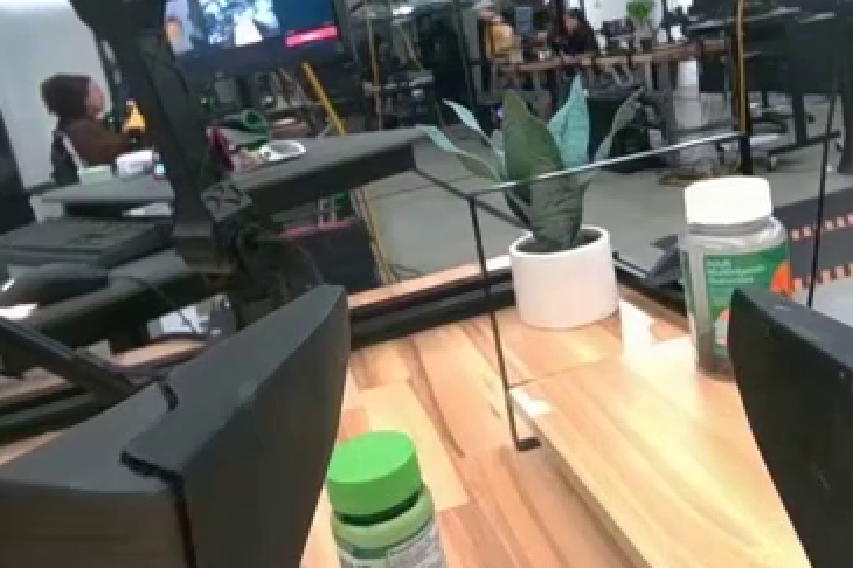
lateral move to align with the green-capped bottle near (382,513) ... 5.3 cm left
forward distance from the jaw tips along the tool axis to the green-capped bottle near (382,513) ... 16.8 cm
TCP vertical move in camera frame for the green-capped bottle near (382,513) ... Down
